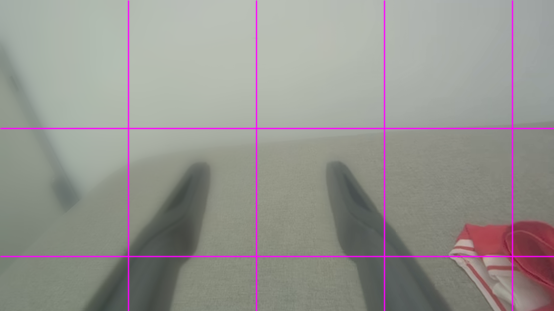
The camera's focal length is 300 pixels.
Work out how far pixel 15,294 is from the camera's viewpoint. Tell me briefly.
The camera is 29.7 centimeters from pixel 15,294.

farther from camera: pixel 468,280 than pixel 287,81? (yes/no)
no

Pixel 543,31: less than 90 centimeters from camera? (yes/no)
yes

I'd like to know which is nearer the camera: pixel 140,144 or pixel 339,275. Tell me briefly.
It's pixel 339,275.

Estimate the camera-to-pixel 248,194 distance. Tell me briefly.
I'd estimate 37.7 centimeters.

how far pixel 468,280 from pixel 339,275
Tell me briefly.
roughly 10.0 centimeters

